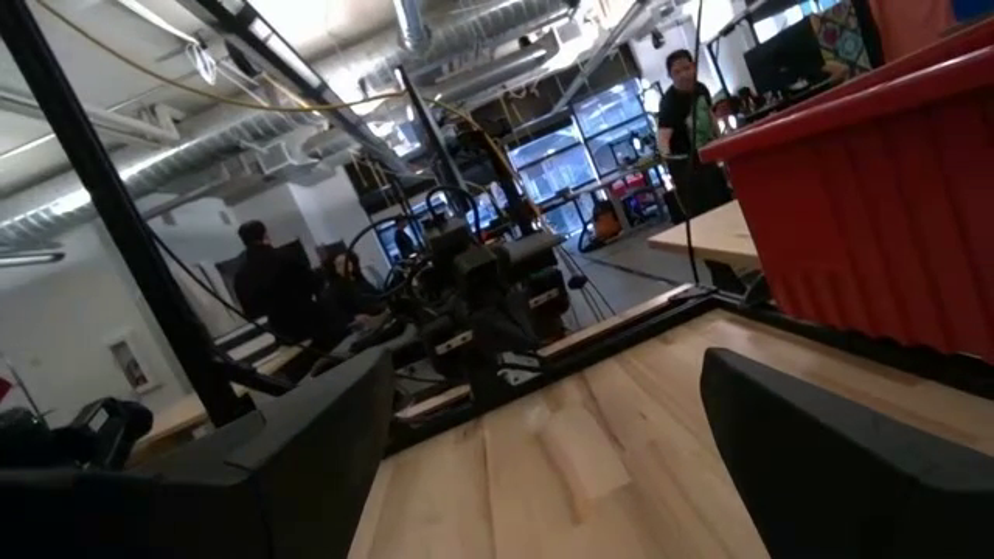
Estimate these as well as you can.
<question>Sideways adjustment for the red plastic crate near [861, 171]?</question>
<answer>It's 0.248 m right.</answer>
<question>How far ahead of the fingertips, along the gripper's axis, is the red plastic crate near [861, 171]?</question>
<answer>The red plastic crate near [861, 171]: 0.269 m.</answer>
